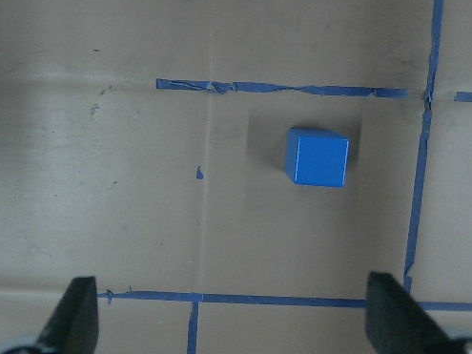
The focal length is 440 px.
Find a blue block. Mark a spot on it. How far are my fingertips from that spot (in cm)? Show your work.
Where the fingertips would meet: at (229, 284), depth ≈ 16.0 cm
Blue block: at (316, 156), depth ≈ 42.8 cm
Forward = object depth - fingertip depth = 42.8 - 16.0 = 26.8 cm
Right of the fingertips ≈ 10.4 cm
Down from the fingertips ≈ -2.8 cm
Straight-line distance = √(forward² + right² + down²) = √(26.8² + 10.4² + (-2.8)²) = 28.9 cm
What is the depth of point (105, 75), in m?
0.47
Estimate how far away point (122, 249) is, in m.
0.50
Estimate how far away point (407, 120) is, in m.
0.47
